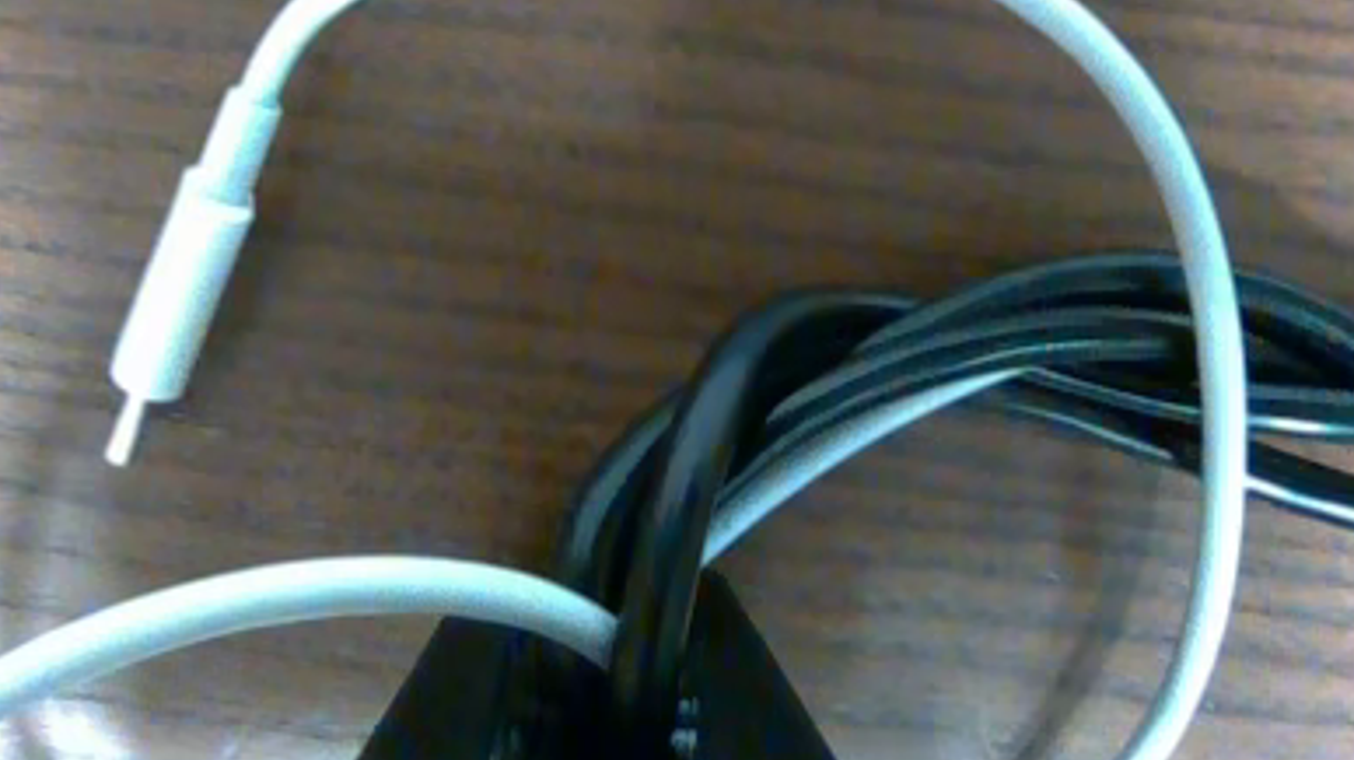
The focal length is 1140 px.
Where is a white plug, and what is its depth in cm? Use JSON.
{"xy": [215, 204], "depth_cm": 9.4}
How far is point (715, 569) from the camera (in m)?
0.098
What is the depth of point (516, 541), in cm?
9.8
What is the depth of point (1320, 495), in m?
0.093
